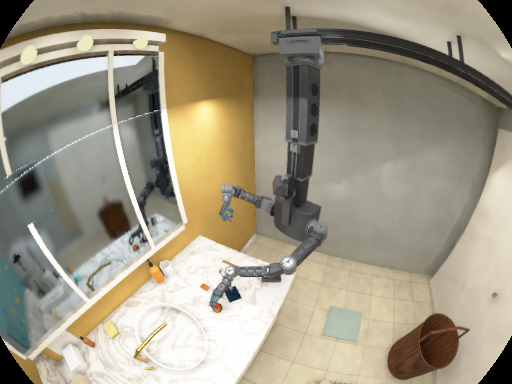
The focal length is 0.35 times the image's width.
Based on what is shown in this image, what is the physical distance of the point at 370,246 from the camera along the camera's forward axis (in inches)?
79.34

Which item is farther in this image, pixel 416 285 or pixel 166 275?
pixel 416 285

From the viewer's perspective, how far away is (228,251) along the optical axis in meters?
1.423

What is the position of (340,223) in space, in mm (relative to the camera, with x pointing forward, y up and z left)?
(2111, -412, -1105)

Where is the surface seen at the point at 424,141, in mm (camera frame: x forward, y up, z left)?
(1207, 533, -1777)

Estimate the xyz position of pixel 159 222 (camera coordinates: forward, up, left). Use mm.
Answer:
(1056, -205, 648)

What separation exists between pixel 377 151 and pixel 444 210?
49.84 inches

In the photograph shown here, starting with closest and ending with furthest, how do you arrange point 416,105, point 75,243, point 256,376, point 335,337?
1. point 75,243
2. point 256,376
3. point 416,105
4. point 335,337

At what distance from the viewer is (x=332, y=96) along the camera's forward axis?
1535mm

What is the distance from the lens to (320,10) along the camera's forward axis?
0.589 m

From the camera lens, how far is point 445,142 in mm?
1054

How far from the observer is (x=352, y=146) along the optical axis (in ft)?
5.461

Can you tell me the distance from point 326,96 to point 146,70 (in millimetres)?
1639

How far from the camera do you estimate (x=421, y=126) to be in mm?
1167

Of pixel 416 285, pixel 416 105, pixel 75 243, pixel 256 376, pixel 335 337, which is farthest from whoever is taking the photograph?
pixel 416 285

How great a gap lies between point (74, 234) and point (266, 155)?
82.09 inches

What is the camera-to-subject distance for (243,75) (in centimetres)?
164.3

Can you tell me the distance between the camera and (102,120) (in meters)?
0.579

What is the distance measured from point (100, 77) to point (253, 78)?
172.0cm

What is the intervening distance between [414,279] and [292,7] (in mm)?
3400

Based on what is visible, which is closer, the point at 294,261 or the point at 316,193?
the point at 294,261

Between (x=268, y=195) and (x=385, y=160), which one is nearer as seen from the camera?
(x=385, y=160)

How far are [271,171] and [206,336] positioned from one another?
1938 millimetres
